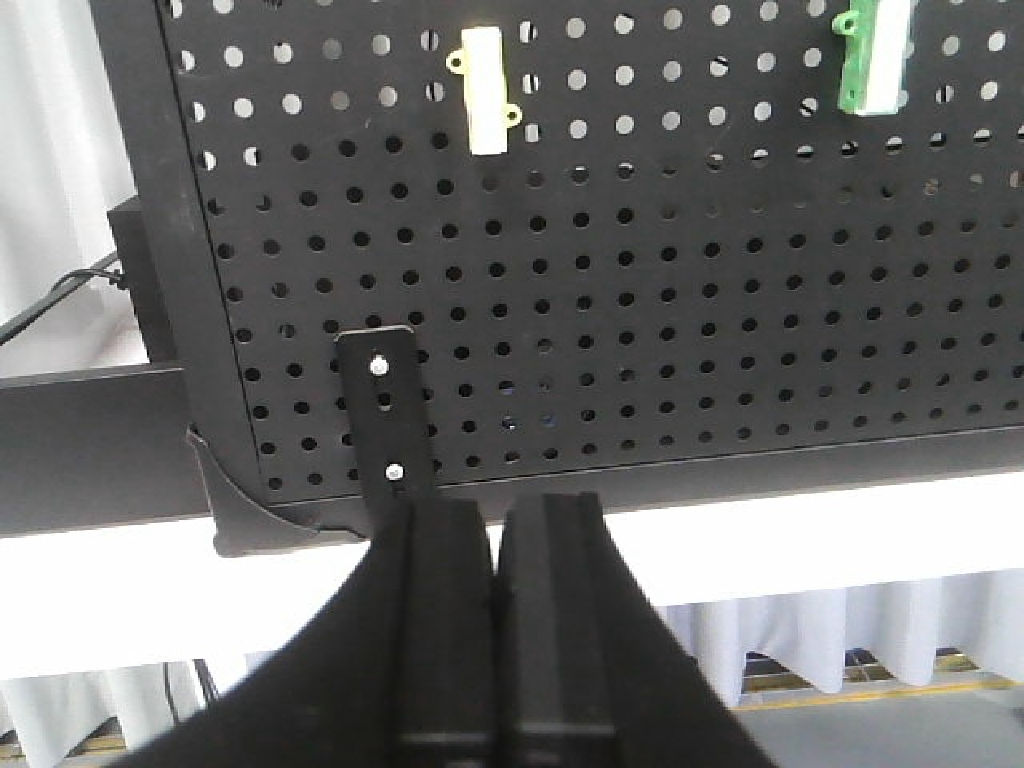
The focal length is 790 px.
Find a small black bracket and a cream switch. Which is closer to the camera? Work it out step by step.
Small black bracket: pixel (386, 420), depth ≈ 30.7 cm
Cream switch: pixel (484, 95), depth ≈ 25.4 cm
Comparison: 25.4 < 30.7
Closer to the camera: cream switch
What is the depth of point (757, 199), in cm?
28.7
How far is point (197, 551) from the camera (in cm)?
33.9
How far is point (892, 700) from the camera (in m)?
1.282
